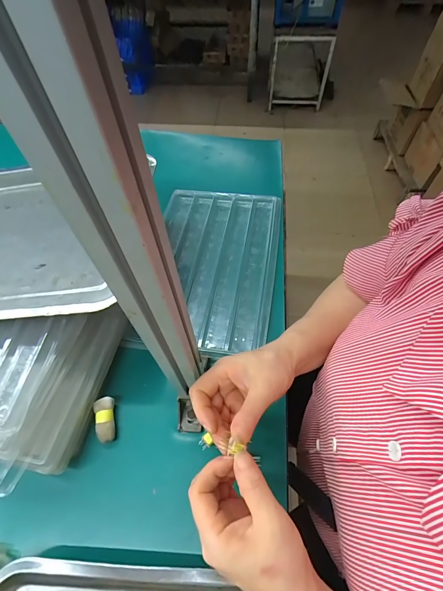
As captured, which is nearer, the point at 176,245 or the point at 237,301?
the point at 237,301

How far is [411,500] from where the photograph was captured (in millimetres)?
253

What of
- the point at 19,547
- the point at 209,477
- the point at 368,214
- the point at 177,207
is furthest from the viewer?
the point at 368,214

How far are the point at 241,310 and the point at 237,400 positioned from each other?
0.169m

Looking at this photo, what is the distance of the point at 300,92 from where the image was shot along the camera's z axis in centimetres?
218.9

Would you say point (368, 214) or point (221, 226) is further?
point (368, 214)

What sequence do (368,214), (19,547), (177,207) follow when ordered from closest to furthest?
1. (19,547)
2. (177,207)
3. (368,214)

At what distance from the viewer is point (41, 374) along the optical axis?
319 mm

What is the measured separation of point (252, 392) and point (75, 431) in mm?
219

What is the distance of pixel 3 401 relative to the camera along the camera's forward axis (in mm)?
295

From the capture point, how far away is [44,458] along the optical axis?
12.20 inches

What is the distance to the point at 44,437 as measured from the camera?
12.43 inches

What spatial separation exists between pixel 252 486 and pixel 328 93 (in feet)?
9.399

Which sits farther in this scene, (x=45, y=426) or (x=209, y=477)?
(x=45, y=426)

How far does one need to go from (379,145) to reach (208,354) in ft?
7.736

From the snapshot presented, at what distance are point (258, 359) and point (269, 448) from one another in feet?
0.418

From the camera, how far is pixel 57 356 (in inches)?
13.16

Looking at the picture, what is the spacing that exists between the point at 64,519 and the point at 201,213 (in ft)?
1.592

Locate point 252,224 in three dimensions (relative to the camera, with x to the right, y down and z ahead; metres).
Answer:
(0.056, -0.127, 0.530)

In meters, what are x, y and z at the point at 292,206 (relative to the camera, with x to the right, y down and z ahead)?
(0.433, -0.540, 1.801)

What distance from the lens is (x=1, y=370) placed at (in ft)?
1.039

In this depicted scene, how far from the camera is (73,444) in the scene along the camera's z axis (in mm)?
334

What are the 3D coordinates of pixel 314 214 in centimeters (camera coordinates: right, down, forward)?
(57.7, -50.3, 183.1)
